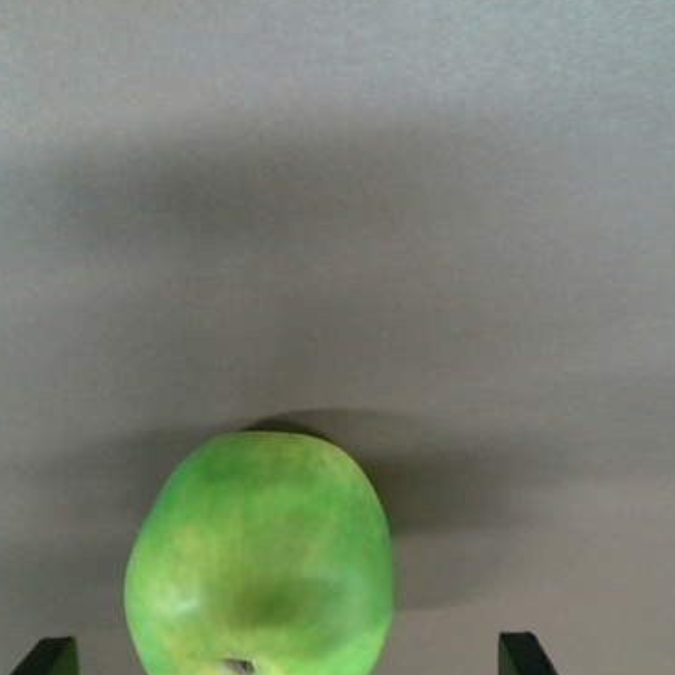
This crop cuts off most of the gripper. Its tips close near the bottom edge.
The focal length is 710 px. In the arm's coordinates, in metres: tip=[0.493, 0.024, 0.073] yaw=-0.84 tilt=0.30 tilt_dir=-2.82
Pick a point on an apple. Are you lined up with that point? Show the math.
Apple: at (262, 569)
Going straight down, the gripper lands at: (300, 607)
Offset right in the image ≈ -0.010 m
Offset up in the image ≈ 0.009 m
Image right, in the arm's axes = (cos(yaw), sin(yaw)) = (cos(-0.84), sin(-0.84)) = (0.667, -0.745)
Image up, in the arm's axes = (-sin(yaw), cos(yaw)) = (0.745, 0.667)
Move = offset right × image right + offset up × image up = -0.010 × (0.667, -0.745) + 0.009 × (0.745, 0.667) = (0.000, 0.013) m
New position = tip + move = (0.493, 0.024) + (0.000, 0.013) = (0.493, 0.037) m
Length of the move = √(0.000² + 0.013²) = 0.013 m
Lined up (within 0.02 m)? 0.013 < 0.02, so yes
